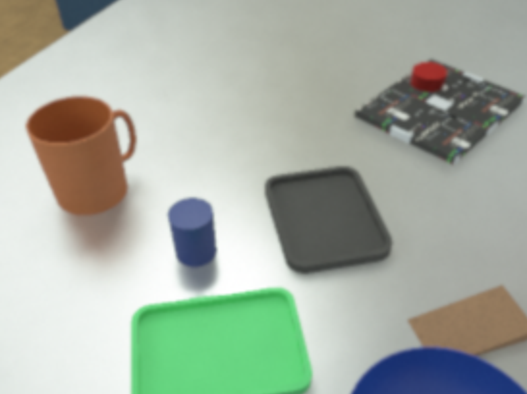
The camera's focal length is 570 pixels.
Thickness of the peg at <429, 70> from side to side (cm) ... 5.2
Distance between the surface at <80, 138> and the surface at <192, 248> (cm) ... 23.5
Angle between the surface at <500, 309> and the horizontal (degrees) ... 8
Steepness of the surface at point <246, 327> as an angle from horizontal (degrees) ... 0
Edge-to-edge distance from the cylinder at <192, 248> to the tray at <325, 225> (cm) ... 7.1
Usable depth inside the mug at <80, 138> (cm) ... 10.7
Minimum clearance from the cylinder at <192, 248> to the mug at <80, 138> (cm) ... 10.5
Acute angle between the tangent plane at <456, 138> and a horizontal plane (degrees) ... 1
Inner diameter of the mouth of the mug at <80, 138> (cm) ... 9.2
